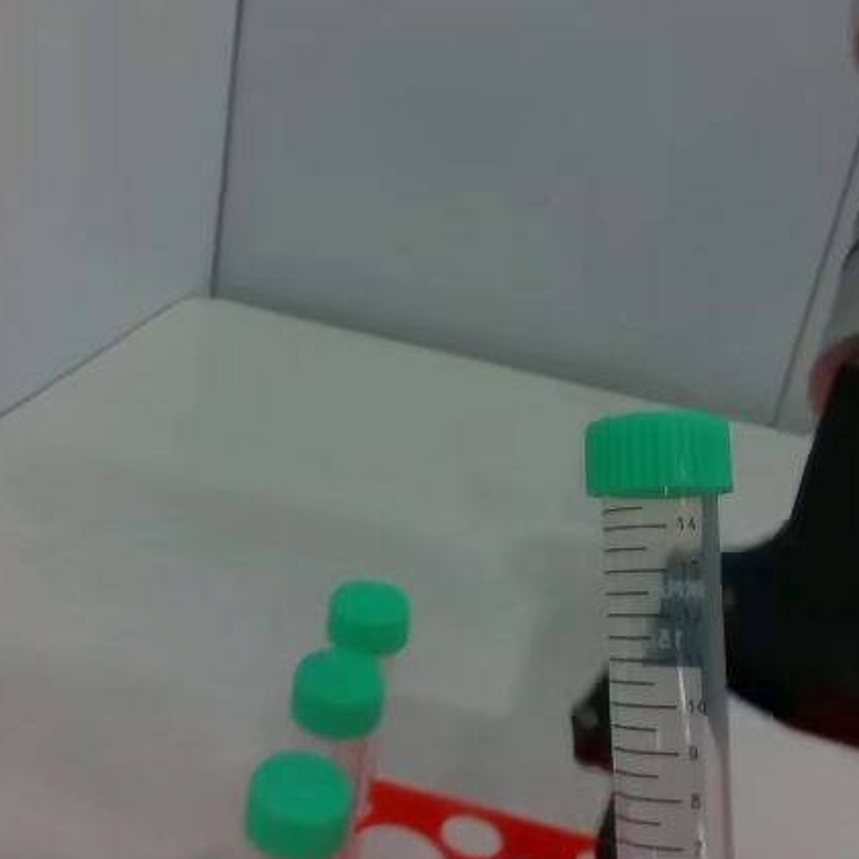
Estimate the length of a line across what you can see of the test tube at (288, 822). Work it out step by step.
Actual span ≈ 2.0 cm
Opposite edges: (245, 805), (342, 843)
Span in pixels = sqrt((342 - 245)^2 + (843 - 805)^2) = 104 px
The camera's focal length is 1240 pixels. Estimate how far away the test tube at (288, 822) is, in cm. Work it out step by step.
Distance = focal length * actual span / span in pixels = 1240 * 2.0 / 104 = 23.8 cm
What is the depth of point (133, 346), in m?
0.743
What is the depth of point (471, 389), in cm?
76.8
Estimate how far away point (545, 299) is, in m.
0.810
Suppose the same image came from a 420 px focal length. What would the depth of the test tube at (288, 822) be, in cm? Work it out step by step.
Distance = focal length * actual span / span in pixels = 420 * 2.0 / 104 = 8.1 cm
